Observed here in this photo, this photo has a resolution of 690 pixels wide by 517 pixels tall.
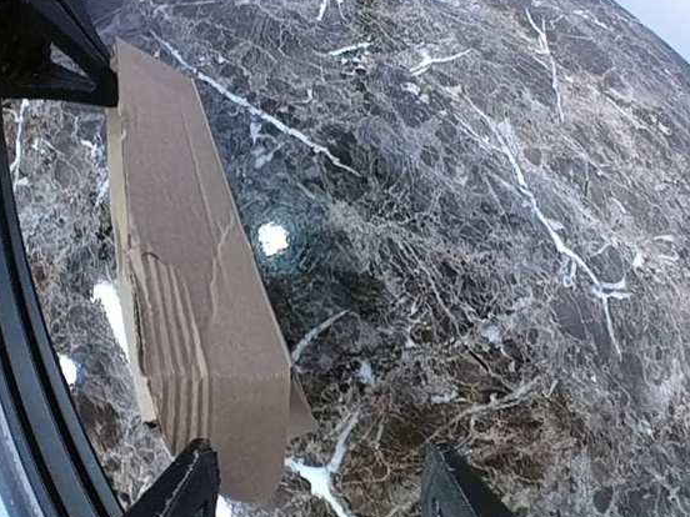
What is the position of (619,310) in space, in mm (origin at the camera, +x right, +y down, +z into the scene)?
(190, 37, 254)

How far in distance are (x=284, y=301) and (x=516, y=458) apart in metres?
0.169

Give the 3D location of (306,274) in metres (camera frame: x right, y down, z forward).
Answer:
(-0.023, 0.010, 0.262)

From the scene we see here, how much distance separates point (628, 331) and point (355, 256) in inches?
7.73

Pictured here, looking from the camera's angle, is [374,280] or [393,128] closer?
[374,280]

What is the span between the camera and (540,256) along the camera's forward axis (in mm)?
269

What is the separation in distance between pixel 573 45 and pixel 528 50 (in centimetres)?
6.4

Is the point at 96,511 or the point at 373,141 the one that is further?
the point at 373,141

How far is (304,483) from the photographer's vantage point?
21.3 cm

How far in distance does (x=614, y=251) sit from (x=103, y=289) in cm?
36.0

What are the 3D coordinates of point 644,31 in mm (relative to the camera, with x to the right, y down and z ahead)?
(378, -275, 391)

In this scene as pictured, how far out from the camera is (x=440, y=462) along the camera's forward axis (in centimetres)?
8.4

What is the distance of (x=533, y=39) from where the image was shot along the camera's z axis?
0.363 m

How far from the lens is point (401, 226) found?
0.905ft

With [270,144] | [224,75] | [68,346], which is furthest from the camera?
[224,75]

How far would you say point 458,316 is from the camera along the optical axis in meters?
0.253

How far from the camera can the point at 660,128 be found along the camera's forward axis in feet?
1.063

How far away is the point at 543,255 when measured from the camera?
0.885 ft

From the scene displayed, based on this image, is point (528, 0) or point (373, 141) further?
point (528, 0)

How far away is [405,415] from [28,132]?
396mm

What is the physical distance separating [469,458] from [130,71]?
27.8 cm

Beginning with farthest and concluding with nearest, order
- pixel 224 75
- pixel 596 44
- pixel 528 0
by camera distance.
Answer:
pixel 528 0
pixel 596 44
pixel 224 75

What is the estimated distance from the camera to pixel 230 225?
0.164 m
